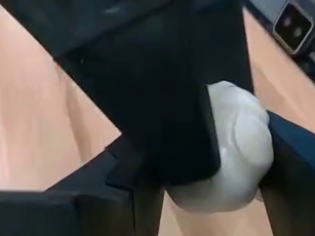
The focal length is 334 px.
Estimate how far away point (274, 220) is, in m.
0.086
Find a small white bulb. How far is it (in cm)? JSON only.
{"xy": [230, 151], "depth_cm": 7.8}
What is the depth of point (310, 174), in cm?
6.7
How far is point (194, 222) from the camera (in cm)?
21.8
